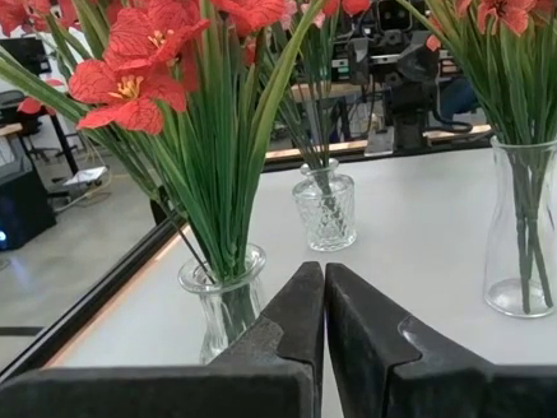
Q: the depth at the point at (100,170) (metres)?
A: I'd estimate 4.286 metres.
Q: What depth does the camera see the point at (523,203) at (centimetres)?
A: Maybe 31.1 centimetres.
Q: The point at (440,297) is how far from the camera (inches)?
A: Close to 14.9 inches.
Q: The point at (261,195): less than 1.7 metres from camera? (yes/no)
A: yes
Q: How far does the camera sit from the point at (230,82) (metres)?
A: Depth: 0.166 metres.
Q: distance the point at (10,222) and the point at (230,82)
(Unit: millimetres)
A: About 3546 millimetres apart.
